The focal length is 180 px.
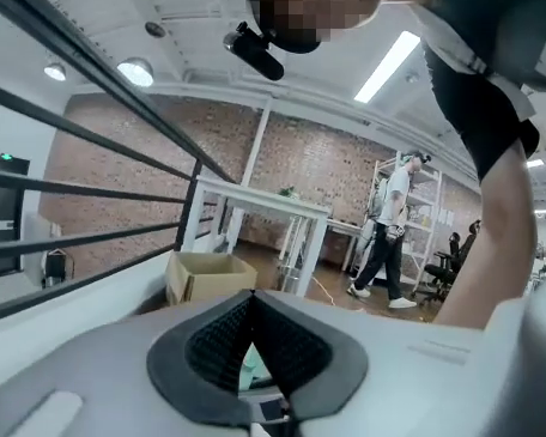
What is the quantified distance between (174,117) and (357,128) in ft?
10.987

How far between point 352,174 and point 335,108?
113.3 centimetres

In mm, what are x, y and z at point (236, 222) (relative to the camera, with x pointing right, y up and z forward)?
(-515, -53, 2513)

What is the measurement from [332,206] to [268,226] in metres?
1.119

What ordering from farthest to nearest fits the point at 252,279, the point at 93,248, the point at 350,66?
the point at 93,248
the point at 350,66
the point at 252,279

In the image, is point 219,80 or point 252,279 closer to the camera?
point 252,279

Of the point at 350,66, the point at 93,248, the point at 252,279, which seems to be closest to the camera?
the point at 252,279

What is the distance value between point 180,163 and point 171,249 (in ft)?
7.041

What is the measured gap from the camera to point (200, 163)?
50.12 inches

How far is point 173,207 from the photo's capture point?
2780mm

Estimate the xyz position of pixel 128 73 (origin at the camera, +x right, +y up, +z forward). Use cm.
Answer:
(-175.0, 182.1, 142.0)

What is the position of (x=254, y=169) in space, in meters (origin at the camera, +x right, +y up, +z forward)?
(-0.299, 0.817, 2.906)

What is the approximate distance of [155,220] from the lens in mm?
2754

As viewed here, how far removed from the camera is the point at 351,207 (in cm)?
302.4

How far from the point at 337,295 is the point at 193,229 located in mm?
1590

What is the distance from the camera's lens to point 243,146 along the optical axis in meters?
2.863

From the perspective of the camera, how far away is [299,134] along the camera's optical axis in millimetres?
2906

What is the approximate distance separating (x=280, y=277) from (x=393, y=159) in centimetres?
264.8

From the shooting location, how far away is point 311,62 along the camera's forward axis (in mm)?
2152

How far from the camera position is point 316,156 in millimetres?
2944

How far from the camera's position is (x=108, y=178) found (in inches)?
103.52

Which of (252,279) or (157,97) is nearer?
(252,279)

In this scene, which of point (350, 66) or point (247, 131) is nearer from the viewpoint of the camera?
point (350, 66)
